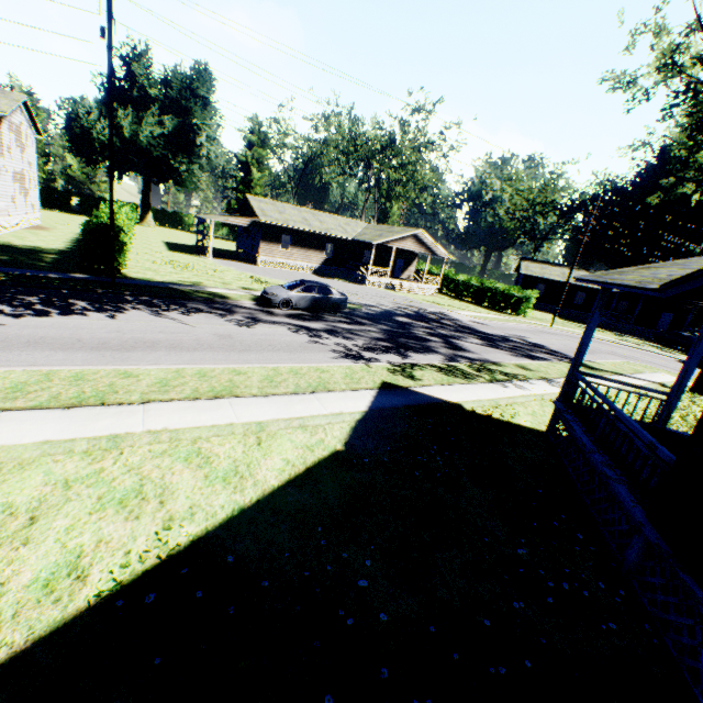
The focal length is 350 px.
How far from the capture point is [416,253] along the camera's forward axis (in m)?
44.8

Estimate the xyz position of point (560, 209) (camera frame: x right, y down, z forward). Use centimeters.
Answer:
(3572, -2428, 6000)

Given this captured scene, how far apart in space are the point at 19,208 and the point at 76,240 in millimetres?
4705

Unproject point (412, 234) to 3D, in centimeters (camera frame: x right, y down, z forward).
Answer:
(649, -1246, 3744)

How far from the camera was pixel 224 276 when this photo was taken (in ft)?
85.8

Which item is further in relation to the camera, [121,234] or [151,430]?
[121,234]

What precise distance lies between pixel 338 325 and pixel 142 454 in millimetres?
12755

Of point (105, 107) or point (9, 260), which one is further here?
point (105, 107)

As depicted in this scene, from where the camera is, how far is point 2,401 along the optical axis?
22.2ft

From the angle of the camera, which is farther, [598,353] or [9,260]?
[598,353]

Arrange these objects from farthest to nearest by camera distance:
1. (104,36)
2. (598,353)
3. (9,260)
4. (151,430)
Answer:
(598,353) → (9,260) → (104,36) → (151,430)

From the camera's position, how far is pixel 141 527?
487 cm

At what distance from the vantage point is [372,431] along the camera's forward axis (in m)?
8.60

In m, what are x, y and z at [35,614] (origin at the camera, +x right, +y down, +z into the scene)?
(-3.29, 2.74, 3.67)

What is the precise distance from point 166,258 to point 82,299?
53.4 feet

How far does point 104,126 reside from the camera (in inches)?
2023

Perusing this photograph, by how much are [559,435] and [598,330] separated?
37.0 m

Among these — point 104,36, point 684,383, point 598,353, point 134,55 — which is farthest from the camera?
point 134,55

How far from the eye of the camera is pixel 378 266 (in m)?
42.7

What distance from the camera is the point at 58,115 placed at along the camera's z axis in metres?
50.0

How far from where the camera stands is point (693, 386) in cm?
1889

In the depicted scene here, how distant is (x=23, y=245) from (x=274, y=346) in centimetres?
2153

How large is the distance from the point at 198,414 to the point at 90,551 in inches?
135
